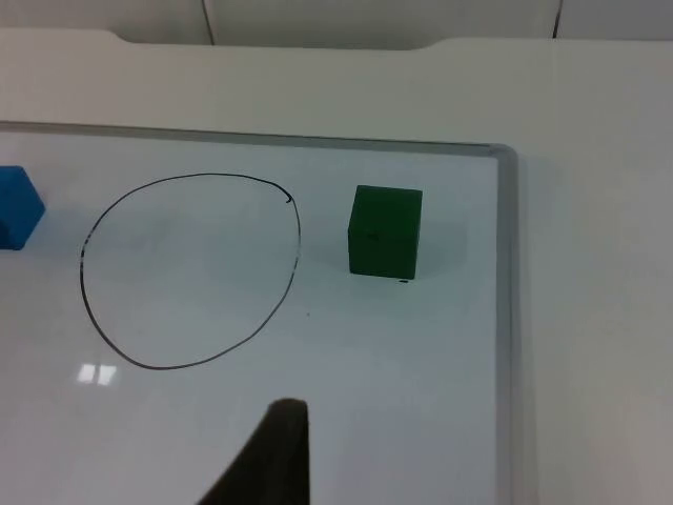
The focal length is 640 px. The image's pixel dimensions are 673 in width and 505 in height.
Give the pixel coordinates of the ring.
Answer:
(190, 271)

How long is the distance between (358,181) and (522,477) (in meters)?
0.288

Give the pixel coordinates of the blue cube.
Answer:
(16, 206)

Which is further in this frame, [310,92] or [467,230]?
[310,92]

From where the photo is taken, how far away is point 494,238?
508 mm

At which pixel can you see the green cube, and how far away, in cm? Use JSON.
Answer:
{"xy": [386, 233], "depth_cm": 45.1}

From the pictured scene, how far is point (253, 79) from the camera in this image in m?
0.694

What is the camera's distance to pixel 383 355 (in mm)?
442

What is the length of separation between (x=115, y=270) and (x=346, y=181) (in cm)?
20.9

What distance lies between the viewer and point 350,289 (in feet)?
1.584

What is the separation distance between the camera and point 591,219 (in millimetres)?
517

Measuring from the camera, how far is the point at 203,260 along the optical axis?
51.5cm

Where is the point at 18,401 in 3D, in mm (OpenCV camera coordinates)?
(-215, 89, 440)

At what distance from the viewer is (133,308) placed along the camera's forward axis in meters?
0.487

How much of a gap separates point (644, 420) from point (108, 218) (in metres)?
0.439

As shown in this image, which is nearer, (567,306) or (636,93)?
(567,306)

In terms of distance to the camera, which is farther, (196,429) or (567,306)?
(567,306)

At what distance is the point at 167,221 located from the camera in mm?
549

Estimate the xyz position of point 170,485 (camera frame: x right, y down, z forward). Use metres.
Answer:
(-0.100, 0.130, 0.392)

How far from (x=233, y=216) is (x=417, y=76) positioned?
26.7 cm
